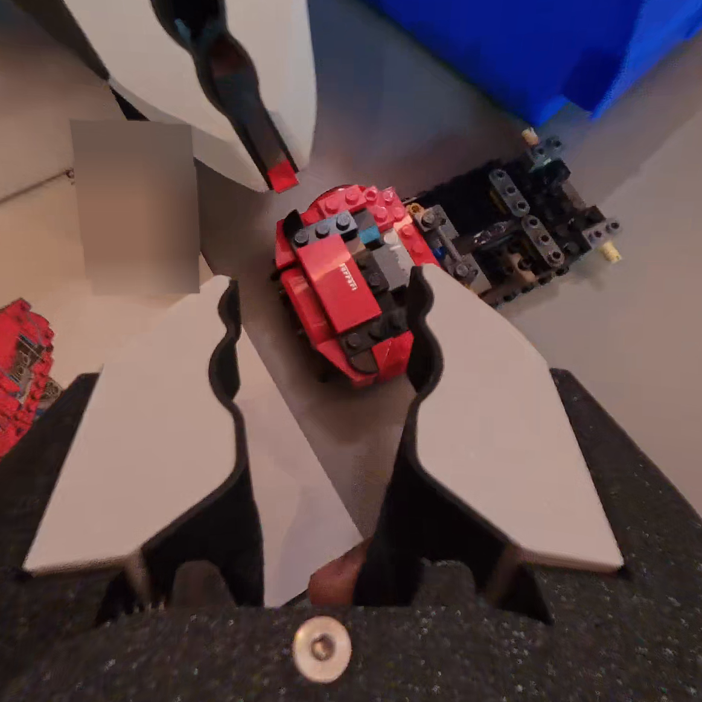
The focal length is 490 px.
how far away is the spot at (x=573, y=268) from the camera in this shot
19.9 cm
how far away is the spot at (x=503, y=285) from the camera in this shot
19.0 cm
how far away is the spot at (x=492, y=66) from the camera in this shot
19.5 cm
